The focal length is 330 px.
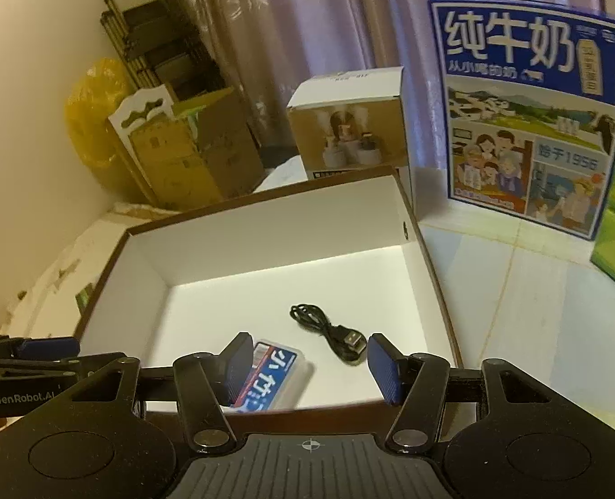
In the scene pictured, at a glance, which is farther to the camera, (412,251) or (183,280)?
(183,280)

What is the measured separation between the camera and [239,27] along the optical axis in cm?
138.7

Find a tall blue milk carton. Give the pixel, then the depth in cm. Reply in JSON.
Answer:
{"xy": [524, 113], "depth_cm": 29.8}

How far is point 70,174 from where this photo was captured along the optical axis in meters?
1.30

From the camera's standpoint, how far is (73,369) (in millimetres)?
148

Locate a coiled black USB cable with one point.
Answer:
(327, 333)

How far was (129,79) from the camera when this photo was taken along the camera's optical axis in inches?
49.76

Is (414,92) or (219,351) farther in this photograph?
(414,92)

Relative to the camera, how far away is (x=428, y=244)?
0.41 metres

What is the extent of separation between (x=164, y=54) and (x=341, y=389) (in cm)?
181.0

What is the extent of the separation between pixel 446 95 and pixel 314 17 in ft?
3.82

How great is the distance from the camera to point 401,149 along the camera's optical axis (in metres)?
0.36

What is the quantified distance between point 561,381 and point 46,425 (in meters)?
0.35

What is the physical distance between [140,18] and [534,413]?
6.454 ft

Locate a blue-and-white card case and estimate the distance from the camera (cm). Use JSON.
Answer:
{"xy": [275, 374], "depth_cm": 29.7}

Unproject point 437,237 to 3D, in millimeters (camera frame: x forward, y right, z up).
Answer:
(411, 166, 16)

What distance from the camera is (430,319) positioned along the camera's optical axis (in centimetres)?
26.4

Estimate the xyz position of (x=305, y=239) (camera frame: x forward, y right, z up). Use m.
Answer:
(0.408, -0.002, 0.012)

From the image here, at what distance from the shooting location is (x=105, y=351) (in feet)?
1.04

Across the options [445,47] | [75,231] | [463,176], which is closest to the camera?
[445,47]

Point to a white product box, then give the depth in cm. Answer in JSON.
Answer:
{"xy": [352, 123], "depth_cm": 35.7}
